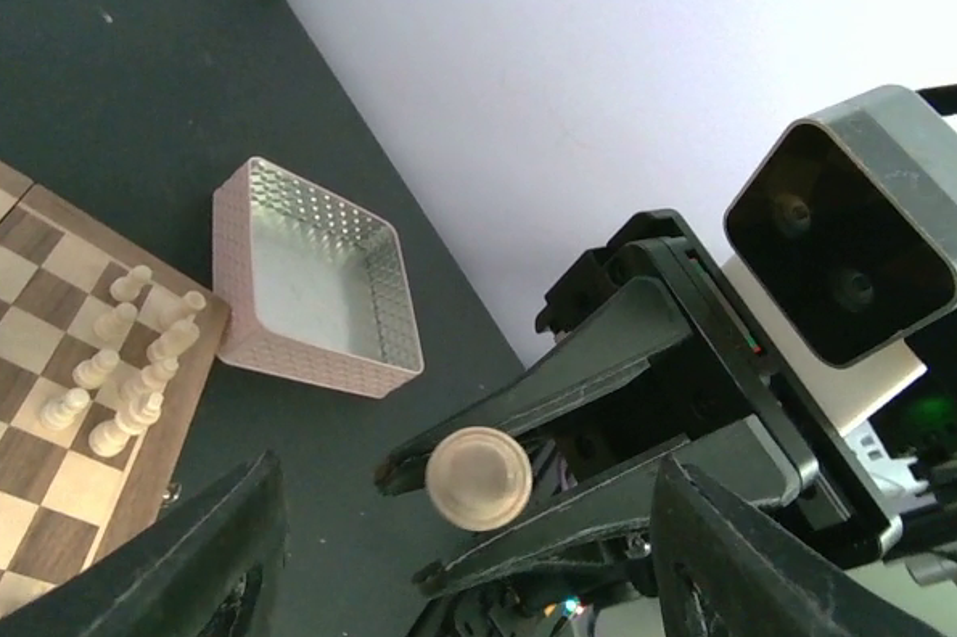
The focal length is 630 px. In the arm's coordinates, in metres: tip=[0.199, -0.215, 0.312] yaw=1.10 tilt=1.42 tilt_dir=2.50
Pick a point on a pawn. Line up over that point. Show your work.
Pawn: pixel (127, 288)
Where the gripper would land: below the picture
Offset right in the picture ≈ -0.030 m
Offset up in the picture ≈ 0.237 m
Picture right, in the arm's axes = (cos(yaw), sin(yaw)) = (cos(1.10), sin(1.10)) = (0.454, 0.891)
Picture up, in the arm's axes = (-sin(yaw), cos(yaw)) = (-0.891, 0.454)
Move = offset right × picture right + offset up × picture up = -0.030 × (0.454, 0.891) + 0.237 × (-0.891, 0.454) = (-0.225, 0.081) m
Target = tip + move = (0.199, -0.215) + (-0.225, 0.081) = (-0.026, -0.134) m
Length of the move = √((-0.225)² + 0.081²) = 0.239 m
Already lined up (within 0.02 m)? 0.239 ≥ 0.02, so no
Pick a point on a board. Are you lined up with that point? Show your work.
Board: pixel (41, 507)
Where the gripper would land: below the picture
Offset right in the picture ≈ -0.006 m
Offset up in the picture ≈ 0.109 m
Picture right, in the arm's axes = (cos(yaw), sin(yaw)) = (cos(1.10), sin(1.10)) = (0.454, 0.891)
Picture up, in the arm's axes = (-sin(yaw), cos(yaw)) = (-0.891, 0.454)
Move = offset right × picture right + offset up × picture up = -0.006 × (0.454, 0.891) + 0.109 × (-0.891, 0.454) = (-0.100, 0.044) m
Target = tip + move = (0.199, -0.215) + (-0.100, 0.044) = (0.099, -0.171) m
Length of the move = √((-0.100)² + 0.044²) = 0.109 m
Lined up (within 0.02 m)? 0.109 ≥ 0.02, so no
